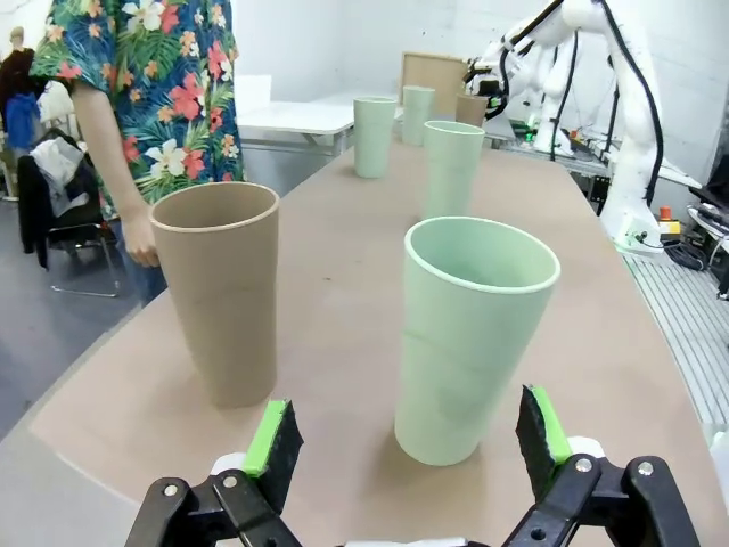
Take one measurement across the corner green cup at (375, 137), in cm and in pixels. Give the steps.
Actual span ≈ 7.3 cm
Edge pixels: (354, 137), (391, 137)
Apparent span = 391 - 354 = 37 px
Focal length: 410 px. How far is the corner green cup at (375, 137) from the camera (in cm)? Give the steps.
Distance = focal length * actual span / apparent span = 410 * 7.3 / 37 = 80.9 cm
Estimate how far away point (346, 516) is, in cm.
24.3
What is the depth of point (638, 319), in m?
0.46
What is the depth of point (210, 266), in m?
0.24
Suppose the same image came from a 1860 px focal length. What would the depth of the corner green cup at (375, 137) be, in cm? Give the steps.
Distance = focal length * actual span / apparent span = 1860 * 7.3 / 37 = 367.0 cm
